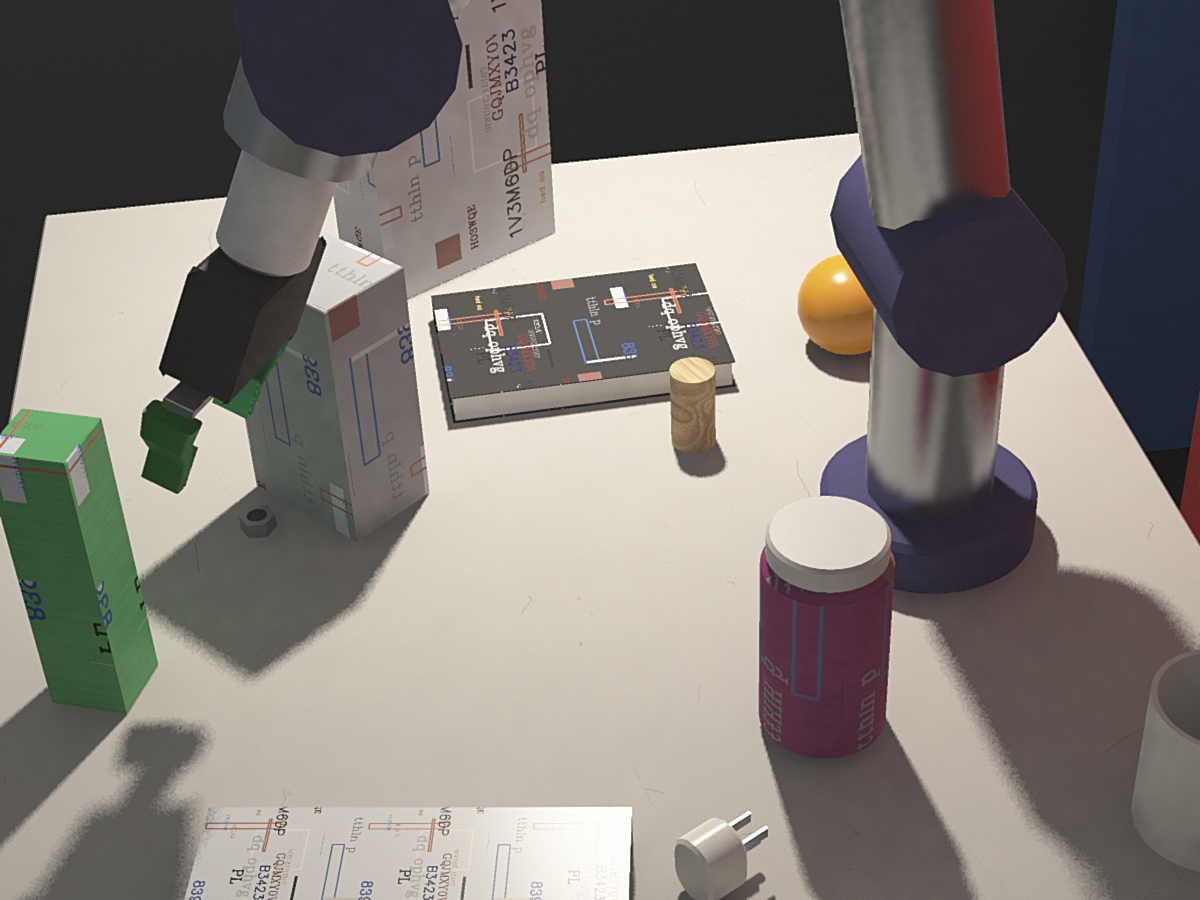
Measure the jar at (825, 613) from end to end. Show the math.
Physical span: about 14.0 cm
Edge pixels: (821, 758), (829, 496)
Apparent span = sqrt((829 - 821)^2 + (758 - 496)^2) = 262 px
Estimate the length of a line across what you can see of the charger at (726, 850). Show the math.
Physical span: about 5.0 cm
Edge pixels: (680, 880), (766, 826)
Apparent span = sqrt((766 - 680)^2 + (880 - 826)^2) = 102 px
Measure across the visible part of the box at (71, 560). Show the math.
Physical span: about 6.0 cm
Edge pixels: (16, 574), (130, 547)
Apparent span = sqrt((130 - 16)^2 + (574 - 547)^2) = 117 px
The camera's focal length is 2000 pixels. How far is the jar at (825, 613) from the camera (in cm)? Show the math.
Depth = focal length * physical span / apparent span = 2000 * 14.0 / 262 = 106.9 cm
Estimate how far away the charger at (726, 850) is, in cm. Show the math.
Depth = focal length * physical span / apparent span = 2000 * 5.0 / 102 = 98.0 cm
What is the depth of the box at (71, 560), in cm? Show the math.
Depth = focal length * physical span / apparent span = 2000 * 6.0 / 117 = 102.6 cm
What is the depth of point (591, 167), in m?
1.590
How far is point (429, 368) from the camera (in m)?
1.369
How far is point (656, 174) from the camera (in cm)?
157.6
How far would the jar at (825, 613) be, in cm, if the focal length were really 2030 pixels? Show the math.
Depth = focal length * physical span / apparent span = 2030 * 14.0 / 262 = 108.5 cm
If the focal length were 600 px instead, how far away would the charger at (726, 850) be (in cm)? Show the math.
Depth = focal length * physical span / apparent span = 600 * 5.0 / 102 = 29.4 cm
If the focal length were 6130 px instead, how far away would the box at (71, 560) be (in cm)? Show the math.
Depth = focal length * physical span / apparent span = 6130 * 6.0 / 117 = 314.4 cm
